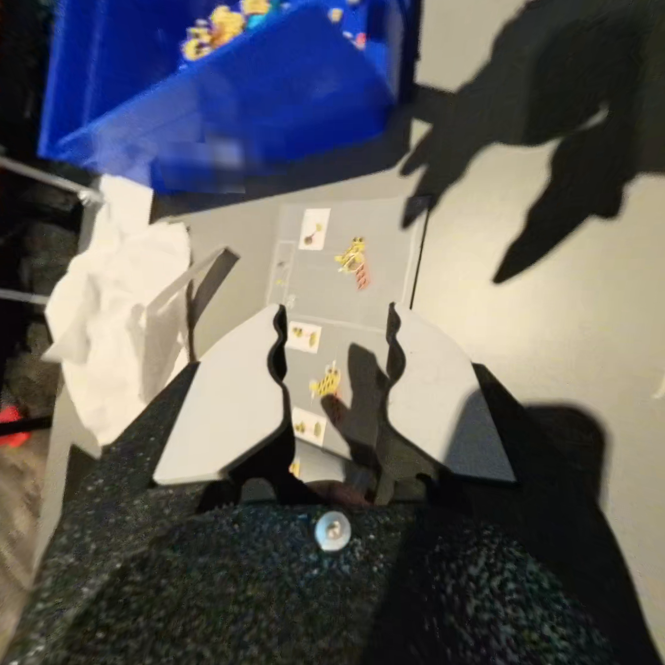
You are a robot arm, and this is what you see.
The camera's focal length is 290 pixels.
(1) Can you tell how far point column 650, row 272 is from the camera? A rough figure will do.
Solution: 14 cm
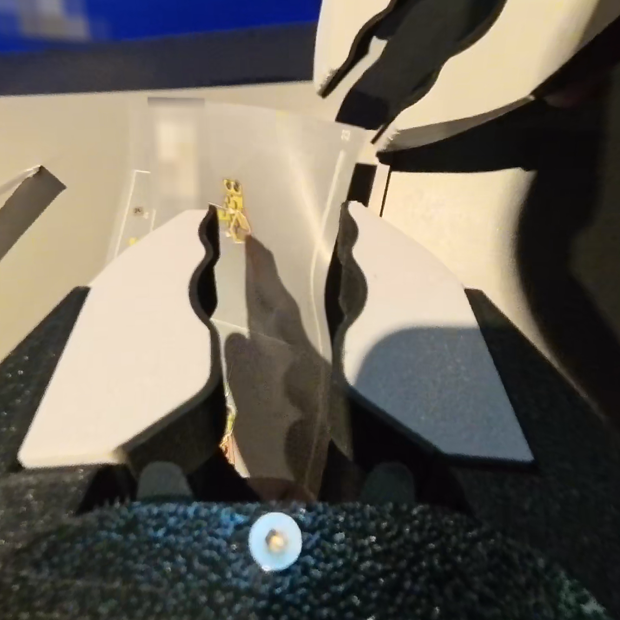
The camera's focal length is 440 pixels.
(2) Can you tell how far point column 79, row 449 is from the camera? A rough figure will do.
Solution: 6 cm
